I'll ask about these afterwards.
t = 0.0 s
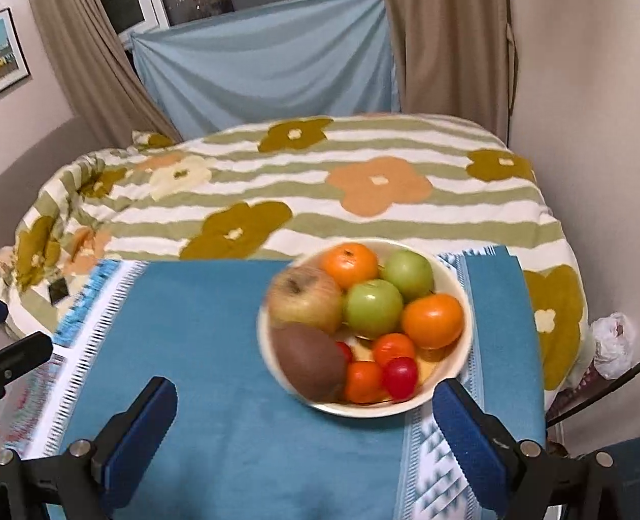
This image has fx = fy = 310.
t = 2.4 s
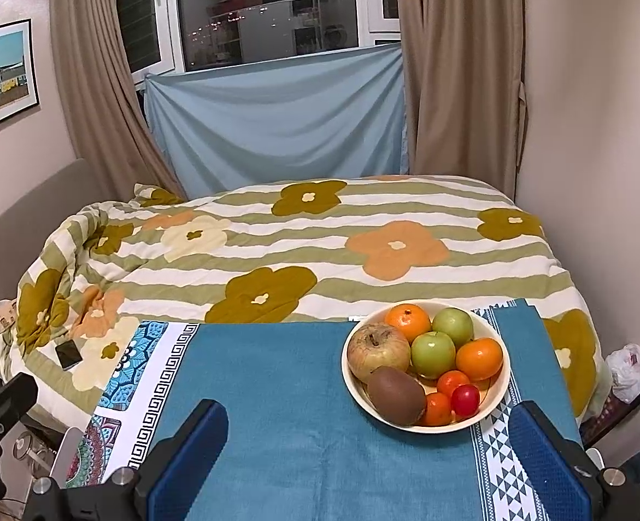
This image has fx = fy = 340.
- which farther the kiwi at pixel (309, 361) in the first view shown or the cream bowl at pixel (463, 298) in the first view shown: cream bowl
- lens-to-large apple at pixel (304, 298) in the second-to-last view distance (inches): 10
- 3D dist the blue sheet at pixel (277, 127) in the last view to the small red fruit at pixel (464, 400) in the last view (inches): 61
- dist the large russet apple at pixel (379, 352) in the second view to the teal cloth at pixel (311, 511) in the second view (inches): 7
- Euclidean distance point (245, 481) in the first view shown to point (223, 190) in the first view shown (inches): 34
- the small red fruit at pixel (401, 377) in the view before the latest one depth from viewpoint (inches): 9
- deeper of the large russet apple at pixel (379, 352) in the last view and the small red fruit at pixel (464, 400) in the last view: large russet apple
